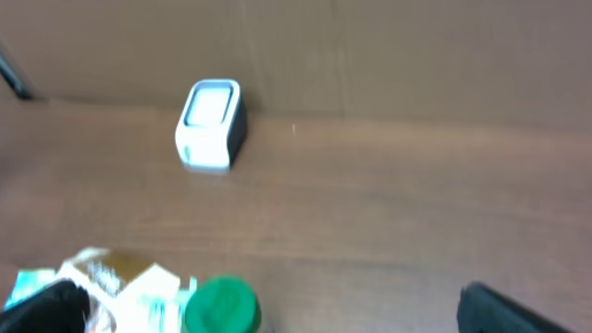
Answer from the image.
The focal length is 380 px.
**How far from the camera would you say the white box-shaped scanner is? Give it in cm.**
56.8 centimetres.

**Is the white box-shaped scanner's width bigger than 4.4 centimetres? (yes/no)**
Yes.

